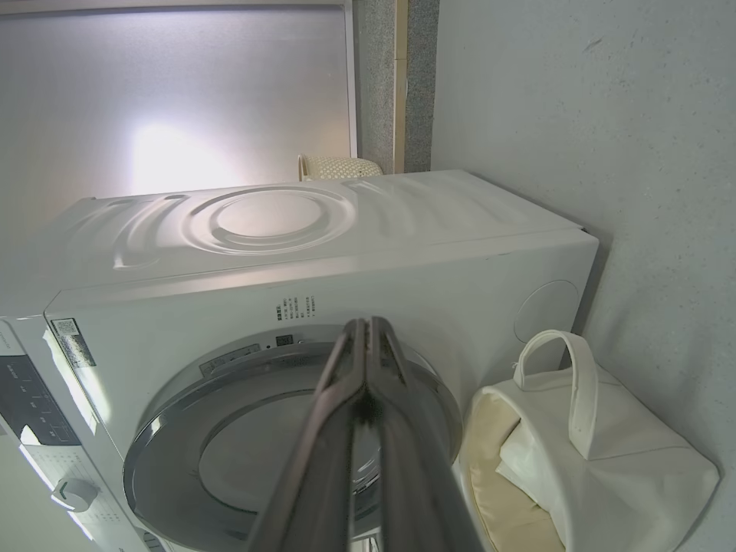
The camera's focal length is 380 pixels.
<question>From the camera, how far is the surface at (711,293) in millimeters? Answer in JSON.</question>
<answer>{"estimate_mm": 416}</answer>
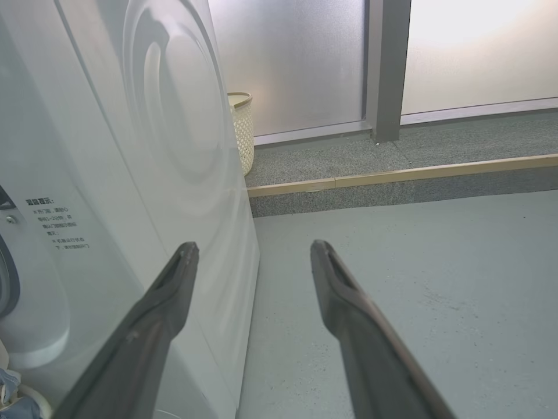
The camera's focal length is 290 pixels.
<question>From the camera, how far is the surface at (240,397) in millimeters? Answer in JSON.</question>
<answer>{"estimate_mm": 524}</answer>
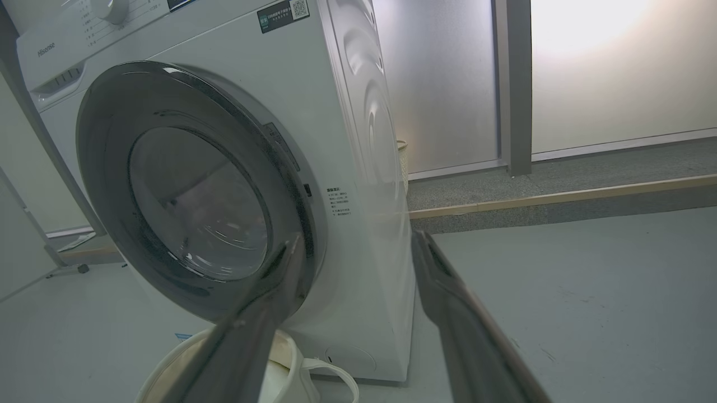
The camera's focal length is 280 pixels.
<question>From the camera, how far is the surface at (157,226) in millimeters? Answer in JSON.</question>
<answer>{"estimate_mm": 578}</answer>
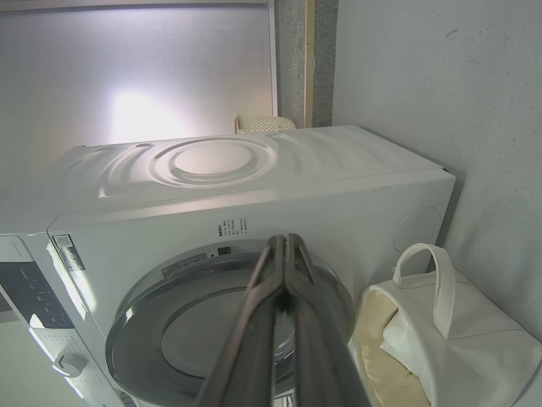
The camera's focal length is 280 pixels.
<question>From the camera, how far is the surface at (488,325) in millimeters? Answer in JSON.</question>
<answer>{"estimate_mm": 415}</answer>
